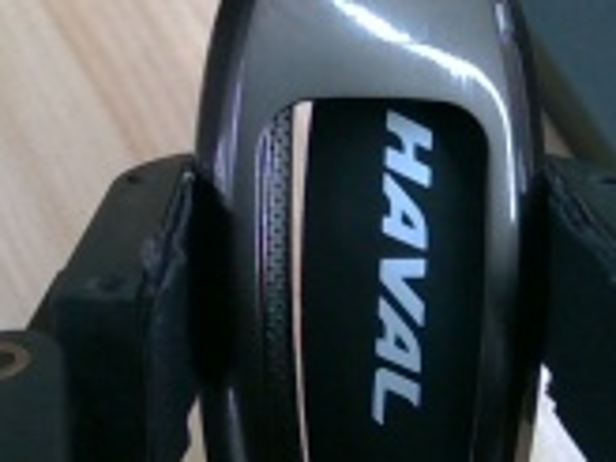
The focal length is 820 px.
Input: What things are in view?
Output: A glossy dark object with HAVAL lettering, two black gripper jaws, and a light wood-grain surface are in view.
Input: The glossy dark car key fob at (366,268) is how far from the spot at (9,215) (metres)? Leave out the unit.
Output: 0.175
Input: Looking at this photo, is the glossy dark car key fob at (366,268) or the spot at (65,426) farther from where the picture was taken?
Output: glossy dark car key fob at (366,268)
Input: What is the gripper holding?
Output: It is holding a glossy dark object, likely a car key fob, marked HAVAL.
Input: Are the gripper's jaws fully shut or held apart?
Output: Held apart
